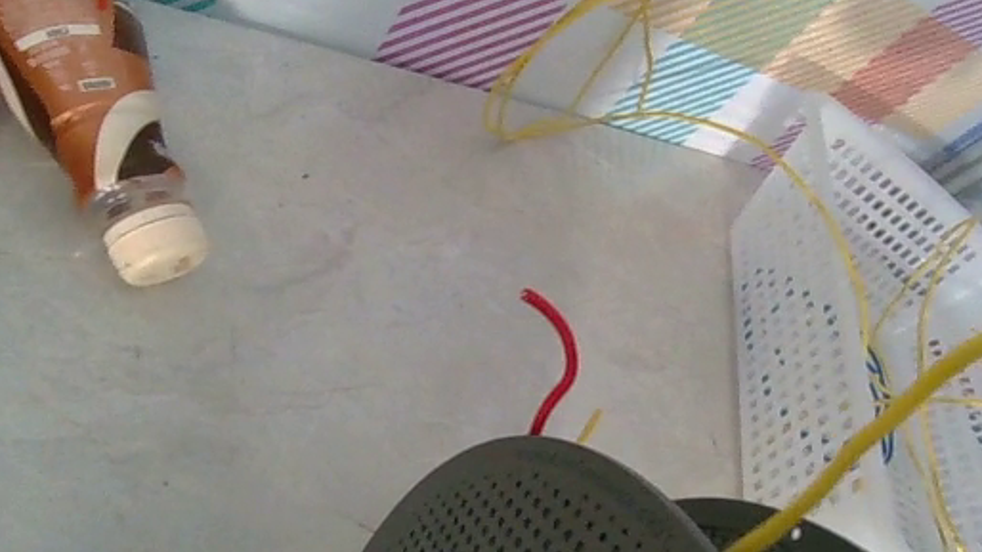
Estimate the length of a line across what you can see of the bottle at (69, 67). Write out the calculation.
True size ~ 5.2 cm
Opposite edges: (6, 100), (143, 31)
Size in the image = sqrt((143 - 6)**2 + (100 - 31)**2) = 153 px
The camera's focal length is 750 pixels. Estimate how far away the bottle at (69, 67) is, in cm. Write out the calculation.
Depth = focal length * true size / size in the image = 750 * 5.2 / 153 = 25.5 cm
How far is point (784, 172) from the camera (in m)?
0.492
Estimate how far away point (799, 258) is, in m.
0.435
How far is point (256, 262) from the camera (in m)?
0.310
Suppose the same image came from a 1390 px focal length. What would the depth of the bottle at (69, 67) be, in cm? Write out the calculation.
Depth = focal length * true size / size in the image = 1390 * 5.2 / 153 = 47.2 cm
